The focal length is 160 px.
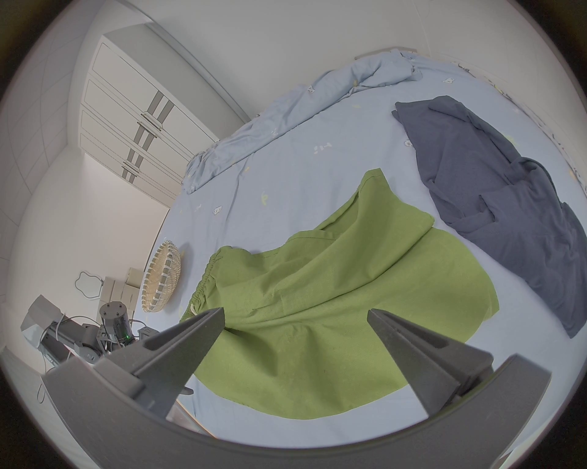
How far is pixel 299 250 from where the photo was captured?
0.247m

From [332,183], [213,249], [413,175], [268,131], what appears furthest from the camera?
[268,131]

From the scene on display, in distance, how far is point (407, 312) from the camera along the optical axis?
5.63 inches

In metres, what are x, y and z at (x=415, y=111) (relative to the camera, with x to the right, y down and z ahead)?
(0.298, -0.298, 0.259)

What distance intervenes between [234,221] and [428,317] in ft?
1.469

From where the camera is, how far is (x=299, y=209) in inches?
12.36

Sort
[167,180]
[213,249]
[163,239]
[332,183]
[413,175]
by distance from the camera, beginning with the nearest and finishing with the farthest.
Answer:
1. [413,175]
2. [332,183]
3. [213,249]
4. [163,239]
5. [167,180]

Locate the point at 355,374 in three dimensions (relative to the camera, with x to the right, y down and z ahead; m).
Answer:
(0.074, 0.166, 0.142)

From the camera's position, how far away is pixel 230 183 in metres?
0.573

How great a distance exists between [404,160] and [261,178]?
372 millimetres

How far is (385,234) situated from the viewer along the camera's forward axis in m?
0.184

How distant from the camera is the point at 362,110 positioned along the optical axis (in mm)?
373

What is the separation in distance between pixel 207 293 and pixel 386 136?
52.3cm

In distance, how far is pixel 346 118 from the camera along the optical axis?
38.8 cm

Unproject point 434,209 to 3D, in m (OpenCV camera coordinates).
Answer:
(0.205, -0.037, 0.180)

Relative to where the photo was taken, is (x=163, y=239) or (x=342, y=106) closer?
(x=342, y=106)

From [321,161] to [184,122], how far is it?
127.4 cm

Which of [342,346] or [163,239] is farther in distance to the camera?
[163,239]

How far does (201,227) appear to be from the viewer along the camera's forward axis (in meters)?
0.538

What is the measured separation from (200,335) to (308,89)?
0.775 metres

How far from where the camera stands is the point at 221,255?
1.164ft

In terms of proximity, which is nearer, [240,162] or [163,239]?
[240,162]

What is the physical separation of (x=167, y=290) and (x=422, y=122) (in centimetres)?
80.6
